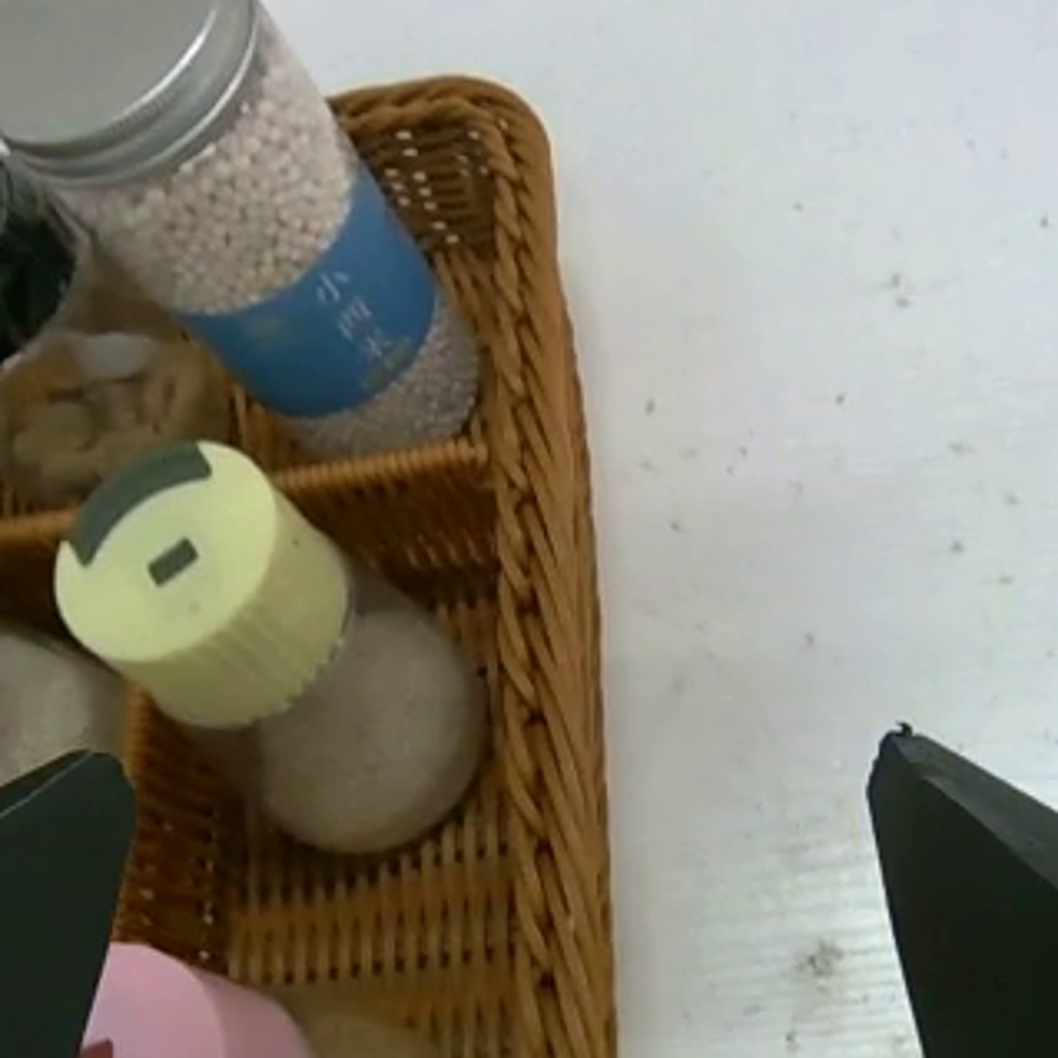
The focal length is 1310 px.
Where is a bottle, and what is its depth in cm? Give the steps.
Position in the image: (303, 668)
Endpoints: (193, 737), (353, 565)
Size in the image = √((353 − 193)² + (737 − 565)²) = 235 px
Physical size ≈ 4.7 cm
Distance from the camera = focal length × physical size / size in the image = 1310 × 4.7 / 235 = 26.2 cm
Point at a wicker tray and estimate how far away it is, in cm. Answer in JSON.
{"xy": [472, 940], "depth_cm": 30.8}
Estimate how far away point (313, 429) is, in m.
0.34
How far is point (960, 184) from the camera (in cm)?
37.8
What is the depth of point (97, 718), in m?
0.32
